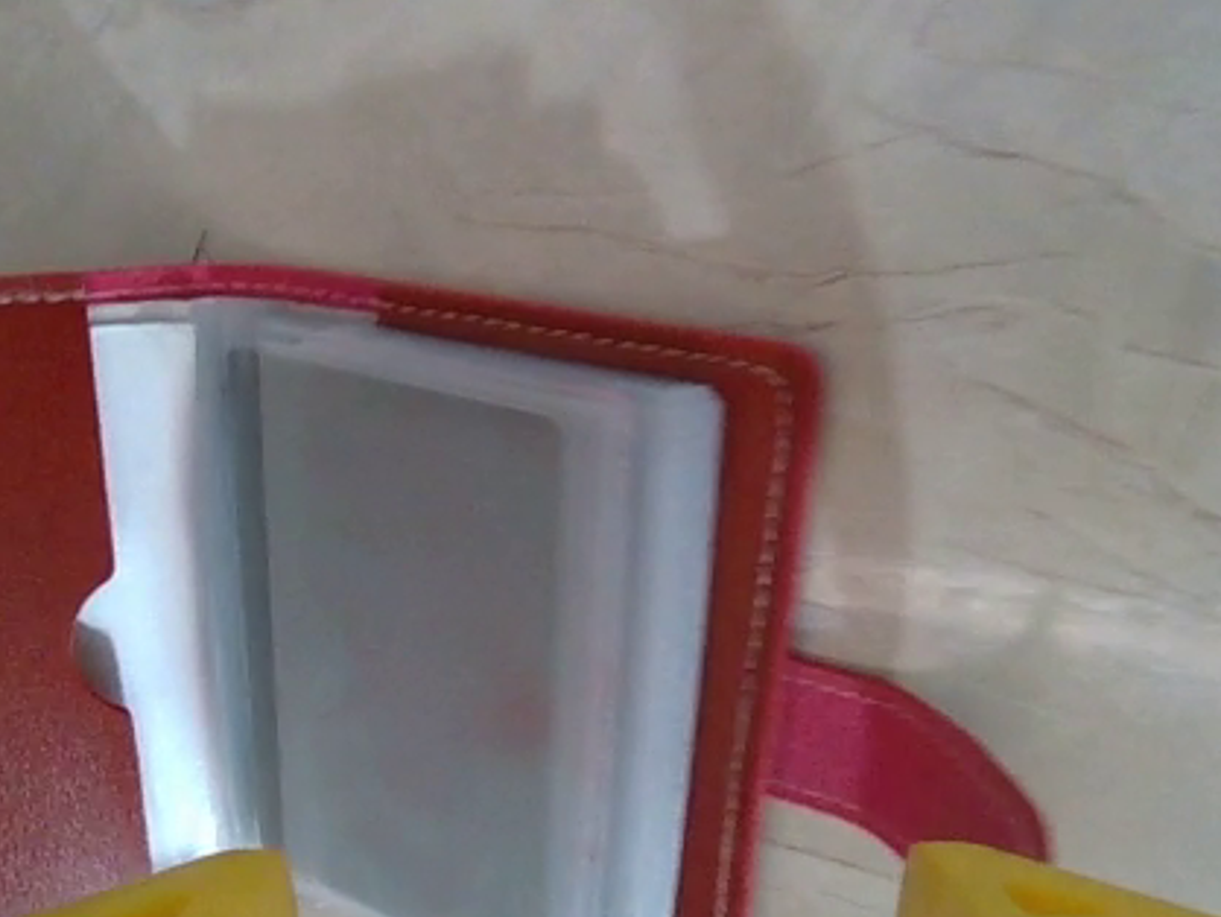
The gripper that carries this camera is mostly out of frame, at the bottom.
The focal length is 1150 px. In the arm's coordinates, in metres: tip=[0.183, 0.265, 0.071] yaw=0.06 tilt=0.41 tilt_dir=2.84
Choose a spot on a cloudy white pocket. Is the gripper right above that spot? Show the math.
Cloudy white pocket: pixel (647, 649)
Going straight down, the gripper lands at: (761, 625)
Offset right in the picture ~ -0.013 m
Offset up in the picture ~ -0.003 m
Picture right, in the arm's axes = (cos(yaw), sin(yaw)) = (cos(0.06), sin(0.06)) = (0.998, 0.060)
Picture up, in the arm's axes = (-sin(yaw), cos(yaw)) = (-0.060, 0.998)
Move = offset right * picture right + offset up * picture up = -0.013 * (0.998, 0.060) + (-0.003) * (-0.060, 0.998) = (-0.013, -0.004) m
New position = tip + move = (0.183, 0.265) + (-0.013, -0.004) = (0.170, 0.261) m
Distance to move = sqrt((-0.013)**2 + (-0.004)**2) = 0.014 m
Lined up (within 0.02 m)? 0.014 < 0.02, so yes
